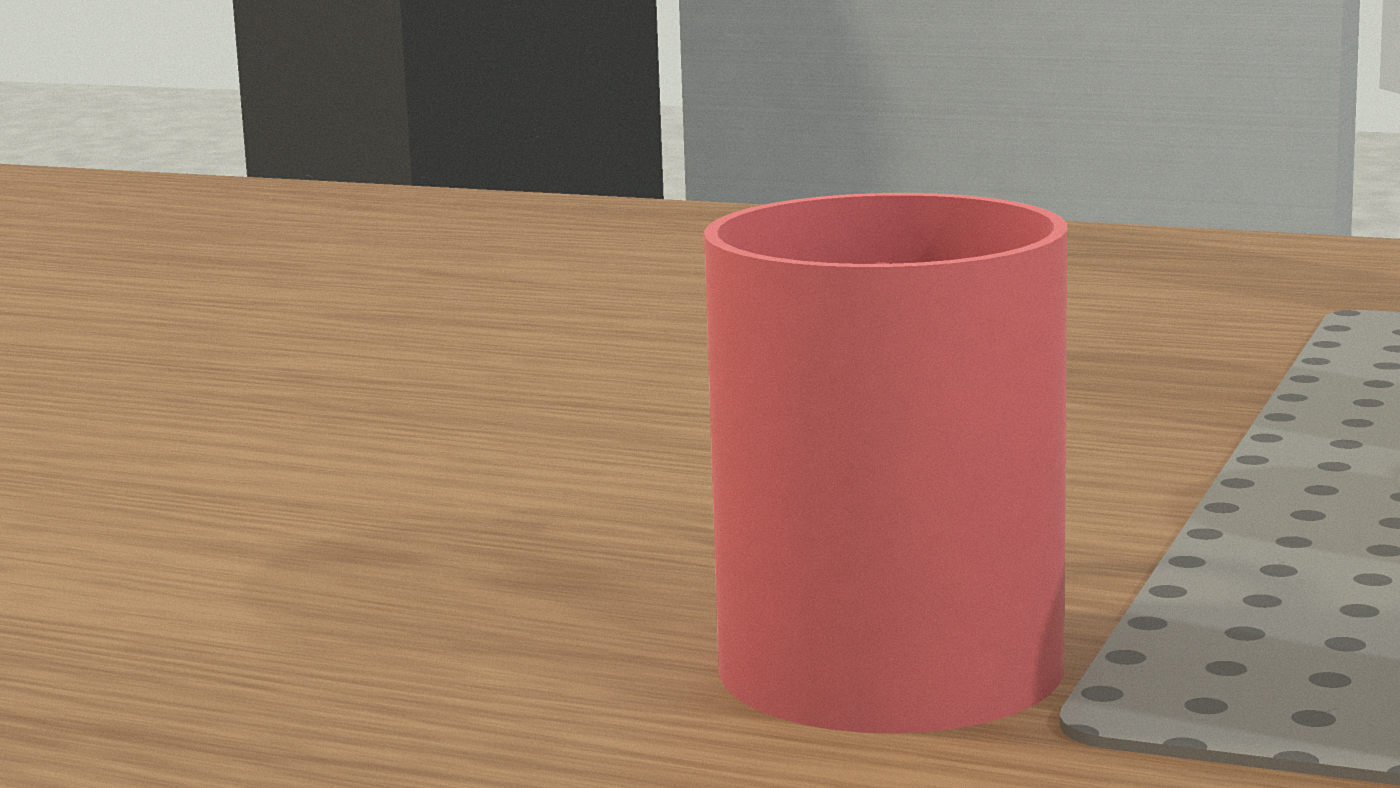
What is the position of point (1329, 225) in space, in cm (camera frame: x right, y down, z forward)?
(56.7, -15.2, 225.7)

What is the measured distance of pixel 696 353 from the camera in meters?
0.902

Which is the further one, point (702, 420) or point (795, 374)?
point (702, 420)

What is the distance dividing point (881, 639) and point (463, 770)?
0.097 m

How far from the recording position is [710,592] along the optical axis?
0.659m

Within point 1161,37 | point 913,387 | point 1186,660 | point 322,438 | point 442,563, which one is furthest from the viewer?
point 1161,37

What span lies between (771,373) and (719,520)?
4.7 cm

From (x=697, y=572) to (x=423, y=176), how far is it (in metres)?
1.270

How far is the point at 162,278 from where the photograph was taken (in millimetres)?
1053

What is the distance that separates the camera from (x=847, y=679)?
564 mm

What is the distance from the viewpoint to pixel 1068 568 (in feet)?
2.191

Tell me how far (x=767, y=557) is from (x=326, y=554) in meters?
0.178

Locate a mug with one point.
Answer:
(888, 458)

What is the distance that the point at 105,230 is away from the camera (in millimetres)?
1156

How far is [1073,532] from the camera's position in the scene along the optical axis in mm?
696

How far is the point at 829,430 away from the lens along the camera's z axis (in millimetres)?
549

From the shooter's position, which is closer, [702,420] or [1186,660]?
[1186,660]

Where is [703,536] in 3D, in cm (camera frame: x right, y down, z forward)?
(0.1, 4.0, 70.3)
